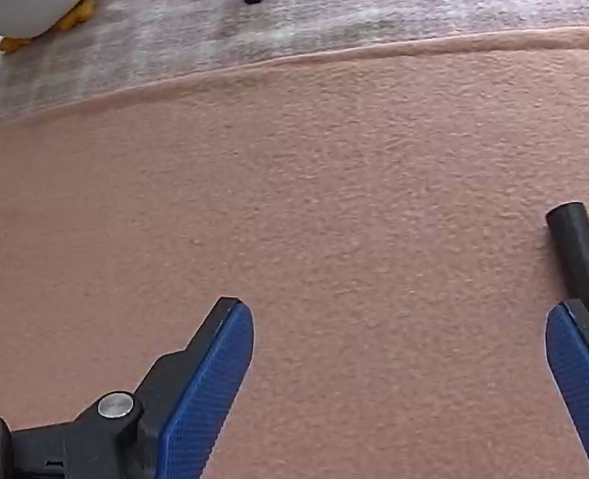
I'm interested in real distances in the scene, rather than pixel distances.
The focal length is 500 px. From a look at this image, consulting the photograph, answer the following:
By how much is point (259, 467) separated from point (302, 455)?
0.018m

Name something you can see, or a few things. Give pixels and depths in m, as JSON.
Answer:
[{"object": "pink blanket", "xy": [396, 139], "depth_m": 0.217}]

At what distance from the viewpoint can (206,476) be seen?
184 mm

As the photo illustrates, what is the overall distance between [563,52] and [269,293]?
0.181 meters

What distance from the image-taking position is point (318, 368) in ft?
0.619

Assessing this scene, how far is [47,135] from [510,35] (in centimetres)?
28.2

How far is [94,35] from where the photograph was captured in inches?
12.83

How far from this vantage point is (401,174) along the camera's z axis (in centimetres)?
20.9

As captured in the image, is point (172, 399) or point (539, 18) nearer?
point (172, 399)

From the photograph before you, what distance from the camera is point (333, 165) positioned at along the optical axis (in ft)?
0.726

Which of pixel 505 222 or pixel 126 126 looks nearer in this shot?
pixel 505 222

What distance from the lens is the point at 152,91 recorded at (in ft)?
0.900

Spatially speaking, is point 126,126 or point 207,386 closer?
point 207,386

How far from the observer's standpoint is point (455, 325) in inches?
7.04

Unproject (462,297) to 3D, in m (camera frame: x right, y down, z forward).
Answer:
(0.063, 0.023, 0.182)

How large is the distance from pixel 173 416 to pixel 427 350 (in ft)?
0.397

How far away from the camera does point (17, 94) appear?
1.072 feet

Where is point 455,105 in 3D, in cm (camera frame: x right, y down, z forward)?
(7.3, -6.1, 21.5)
